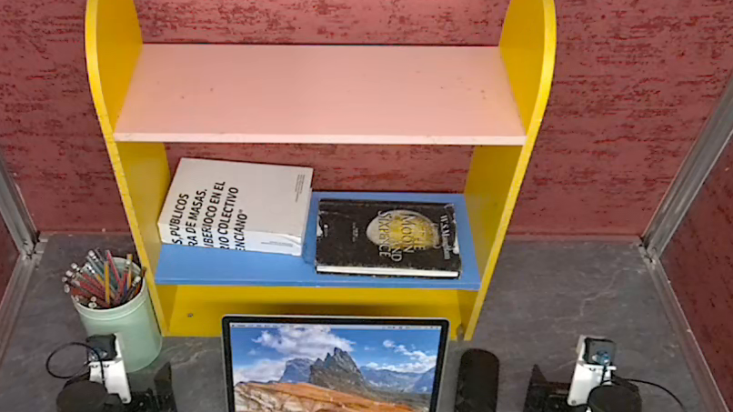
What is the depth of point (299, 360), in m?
0.899
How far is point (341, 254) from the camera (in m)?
0.984
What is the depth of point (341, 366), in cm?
90.1
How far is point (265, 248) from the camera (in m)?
1.012
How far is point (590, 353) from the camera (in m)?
0.815
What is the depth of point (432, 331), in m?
0.870
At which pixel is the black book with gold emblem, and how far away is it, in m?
(386, 239), 1.009 m
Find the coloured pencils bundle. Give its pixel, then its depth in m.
(104, 279), 0.967 m
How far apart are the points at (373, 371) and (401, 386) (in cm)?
5.0
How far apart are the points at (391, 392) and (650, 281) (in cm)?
59.9
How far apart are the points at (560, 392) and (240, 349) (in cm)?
42.5
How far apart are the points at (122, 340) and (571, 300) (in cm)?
75.6
